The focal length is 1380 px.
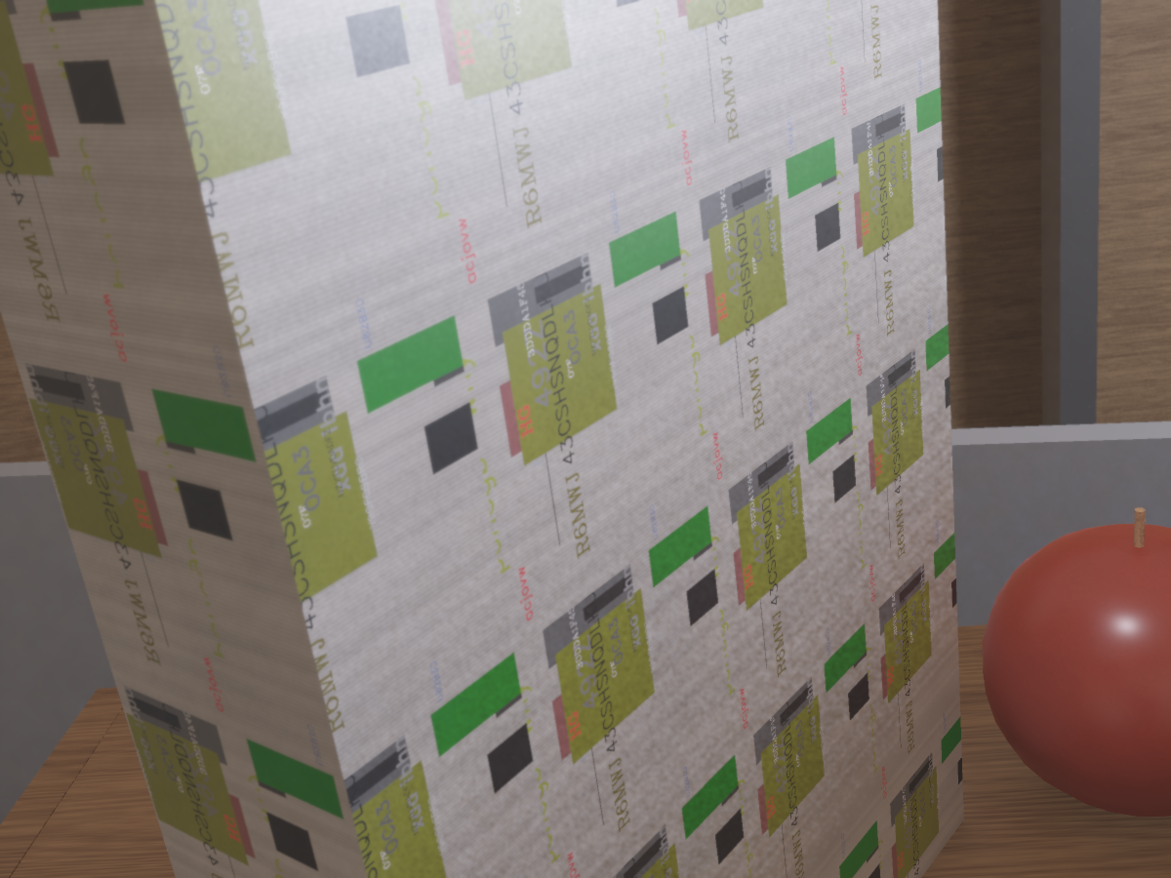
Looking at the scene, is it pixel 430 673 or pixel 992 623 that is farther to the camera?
pixel 992 623

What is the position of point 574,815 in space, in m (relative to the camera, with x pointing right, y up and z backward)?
(-0.002, -0.063, -0.230)

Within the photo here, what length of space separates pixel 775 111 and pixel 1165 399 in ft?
8.768

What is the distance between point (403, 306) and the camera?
0.599ft

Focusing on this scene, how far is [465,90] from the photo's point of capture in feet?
0.610

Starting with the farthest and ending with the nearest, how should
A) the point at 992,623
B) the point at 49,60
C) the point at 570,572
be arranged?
the point at 992,623 > the point at 570,572 > the point at 49,60

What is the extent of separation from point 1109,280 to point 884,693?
2.482 metres

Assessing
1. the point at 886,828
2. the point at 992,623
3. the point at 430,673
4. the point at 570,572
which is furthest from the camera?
the point at 992,623

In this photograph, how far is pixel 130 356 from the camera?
0.178m

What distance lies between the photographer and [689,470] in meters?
0.243

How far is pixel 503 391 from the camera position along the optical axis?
0.201 m

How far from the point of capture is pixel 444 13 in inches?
7.12

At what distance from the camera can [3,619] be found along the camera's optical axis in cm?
86.5

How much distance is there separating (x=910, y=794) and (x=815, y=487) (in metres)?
0.106

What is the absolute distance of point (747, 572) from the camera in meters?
0.264

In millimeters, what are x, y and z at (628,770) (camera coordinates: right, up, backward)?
(8, -58, -241)

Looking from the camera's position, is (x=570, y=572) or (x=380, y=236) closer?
(x=380, y=236)

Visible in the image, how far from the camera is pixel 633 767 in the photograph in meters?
0.242

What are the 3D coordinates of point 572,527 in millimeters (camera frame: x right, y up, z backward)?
(-2, -14, -218)

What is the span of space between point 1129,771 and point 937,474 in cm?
8.9

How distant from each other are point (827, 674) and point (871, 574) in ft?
0.085

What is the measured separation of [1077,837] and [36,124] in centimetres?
31.1
